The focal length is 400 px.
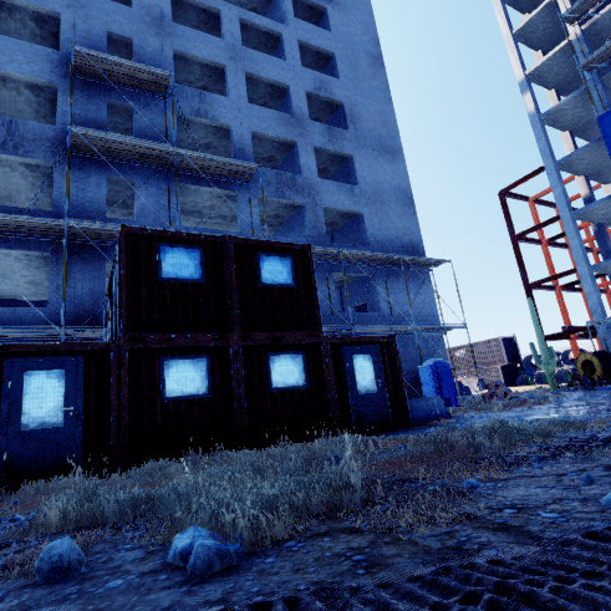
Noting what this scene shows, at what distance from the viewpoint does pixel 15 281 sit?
1847 centimetres

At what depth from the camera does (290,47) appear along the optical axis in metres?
25.0

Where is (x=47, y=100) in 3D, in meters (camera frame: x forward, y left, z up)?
(18.28, 12.24, 9.75)

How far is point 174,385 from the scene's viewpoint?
27.4ft

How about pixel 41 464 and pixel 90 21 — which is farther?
pixel 90 21

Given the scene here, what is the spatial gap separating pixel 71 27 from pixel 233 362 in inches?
755

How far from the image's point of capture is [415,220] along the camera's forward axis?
26.2 m

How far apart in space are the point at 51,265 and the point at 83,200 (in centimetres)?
313

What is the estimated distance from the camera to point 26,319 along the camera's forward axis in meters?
14.0

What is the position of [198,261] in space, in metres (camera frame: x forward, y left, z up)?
(9.40, 2.58, 1.05)

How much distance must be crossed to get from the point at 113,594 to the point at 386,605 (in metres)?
1.51

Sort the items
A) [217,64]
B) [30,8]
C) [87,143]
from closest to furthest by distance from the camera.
[87,143], [30,8], [217,64]

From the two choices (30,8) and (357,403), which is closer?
(357,403)

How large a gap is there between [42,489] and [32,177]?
16558 millimetres

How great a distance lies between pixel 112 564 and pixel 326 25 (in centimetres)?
3420

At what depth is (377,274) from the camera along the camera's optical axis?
76.2ft

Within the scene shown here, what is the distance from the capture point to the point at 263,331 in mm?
9705

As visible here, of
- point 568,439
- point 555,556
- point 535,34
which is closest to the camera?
point 555,556

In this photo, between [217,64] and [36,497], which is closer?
[36,497]

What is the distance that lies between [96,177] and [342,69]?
18638 mm

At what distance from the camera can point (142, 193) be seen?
57.4 feet

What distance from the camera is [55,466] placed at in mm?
6956

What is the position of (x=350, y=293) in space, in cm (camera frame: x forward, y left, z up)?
(2571, -281, 83)
